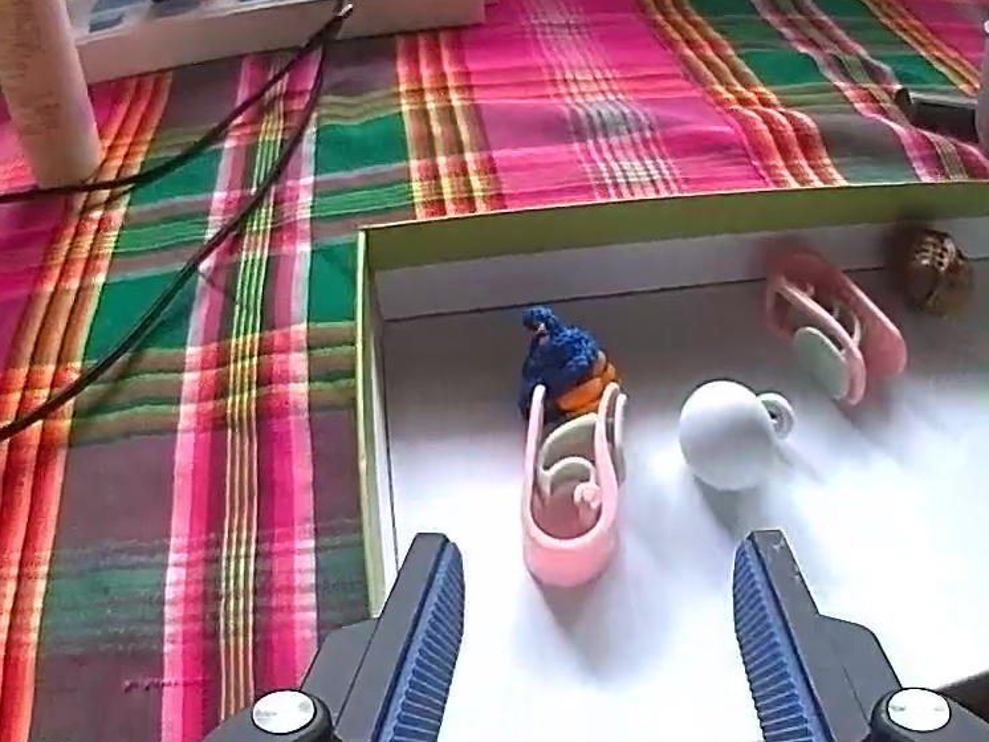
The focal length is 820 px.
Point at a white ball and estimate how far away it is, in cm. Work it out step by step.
Pixel: (729, 433)
Edges: (679, 416), (779, 456)
Span in the image = √((779 − 679)² + (456 − 416)²) = 108 px
Physical span ≈ 2.5 cm
Depth = focal length × physical span ÷ span in the image = 820 × 2.5 ÷ 108 = 19.0 cm
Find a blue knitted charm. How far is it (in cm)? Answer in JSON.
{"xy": [561, 359], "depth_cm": 20.1}
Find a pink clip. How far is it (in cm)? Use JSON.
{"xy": [570, 494], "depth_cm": 18.2}
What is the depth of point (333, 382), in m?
0.22
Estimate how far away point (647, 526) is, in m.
0.19
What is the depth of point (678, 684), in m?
0.16
